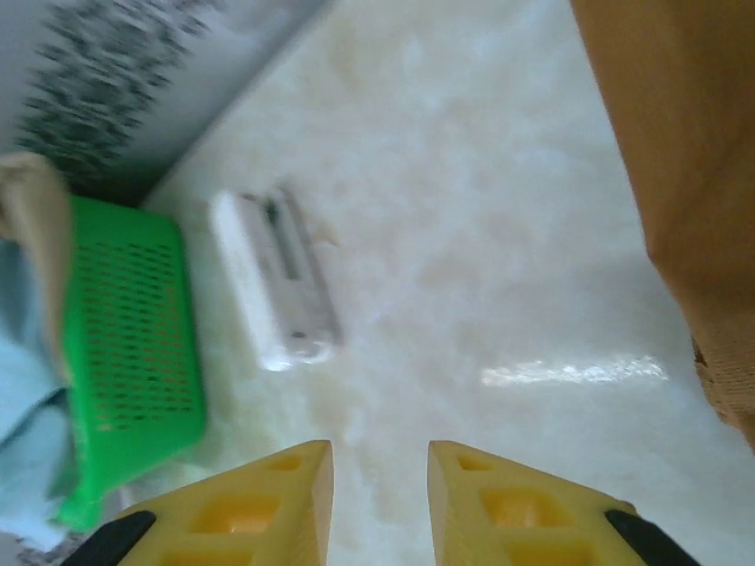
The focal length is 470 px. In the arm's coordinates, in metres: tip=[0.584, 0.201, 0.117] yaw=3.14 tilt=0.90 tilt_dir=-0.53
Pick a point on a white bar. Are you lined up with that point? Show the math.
White bar: pixel (277, 283)
Where the gripper would land if lowered vertically: (585, 381)
Gap right in the picture ≈ -0.146 m
Gap up in the picture ≈ 0.032 m
Picture right, in the arm's axes = (cos(yaw), sin(yaw)) = (cos(3.14), sin(3.14)) = (-1.000, 0.002)
Picture up, in the arm's axes = (-sin(yaw), cos(yaw)) = (-0.002, -1.000)
Move = gap right × picture right + gap up × picture up = -0.146 × (-1.000, 0.002) + 0.032 × (-0.002, -1.000) = (0.146, -0.032) m
New position = tip + move = (0.584, 0.201) + (0.146, -0.032) = (0.730, 0.169) m
Length of the move = √(0.146² + (-0.032)²) = 0.149 m
Lined up (within 0.02 m)? 0.149 ≥ 0.02, so no
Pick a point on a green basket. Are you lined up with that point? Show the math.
Green basket: pixel (130, 342)
Where the gripper would land if lowered vertically: (585, 381)
Gap right in the picture ≈ -0.297 m
Gap up in the picture ≈ -0.012 m (measured in the arm's xy plane; from this camera angle, the point appears above the landing spot)
Picture right, in the arm's axes = (cos(yaw), sin(yaw)) = (cos(3.14), sin(3.14)) = (-1.000, 0.002)
Picture up, in the arm's axes = (-sin(yaw), cos(yaw)) = (-0.002, -1.000)
Move = gap right × picture right + gap up × picture up = -0.297 × (-1.000, 0.002) + (-0.012) × (-0.002, -1.000) = (0.297, 0.011) m
New position = tip + move = (0.584, 0.201) + (0.297, 0.011) = (0.881, 0.212) m
Length of the move = √(0.297² + 0.011²) = 0.297 m
Lined up (within 0.02 m)? 0.297 ≥ 0.02, so no
